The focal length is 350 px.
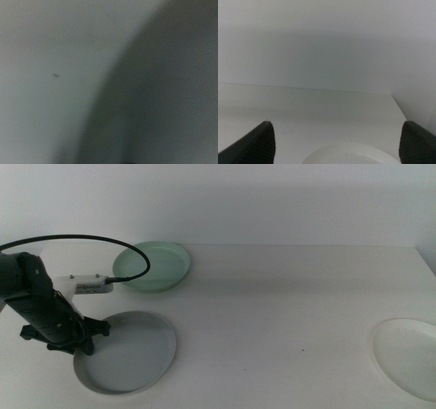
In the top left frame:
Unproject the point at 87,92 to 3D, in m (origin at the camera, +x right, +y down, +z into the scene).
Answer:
(-0.007, 0.003, 0.113)

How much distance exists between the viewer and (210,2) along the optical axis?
0.12m

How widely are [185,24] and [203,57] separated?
0.01 m

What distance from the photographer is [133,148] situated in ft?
0.38

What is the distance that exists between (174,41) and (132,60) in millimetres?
14

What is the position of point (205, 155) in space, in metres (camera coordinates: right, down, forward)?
(0.033, 0.025, 0.121)

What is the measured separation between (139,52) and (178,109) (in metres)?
0.02

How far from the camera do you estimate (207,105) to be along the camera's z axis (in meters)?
0.12

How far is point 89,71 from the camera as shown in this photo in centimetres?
11.2

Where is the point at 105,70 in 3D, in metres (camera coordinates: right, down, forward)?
(-0.001, -0.004, 0.113)

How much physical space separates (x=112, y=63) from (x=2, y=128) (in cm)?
4.1

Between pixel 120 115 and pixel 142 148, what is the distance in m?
0.01

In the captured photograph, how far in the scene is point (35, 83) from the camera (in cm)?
11.1

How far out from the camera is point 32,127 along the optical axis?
112 millimetres

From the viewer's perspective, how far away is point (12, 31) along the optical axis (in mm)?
108

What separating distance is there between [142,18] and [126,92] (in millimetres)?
24

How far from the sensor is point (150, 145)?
11.7 centimetres

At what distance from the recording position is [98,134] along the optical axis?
0.375 feet
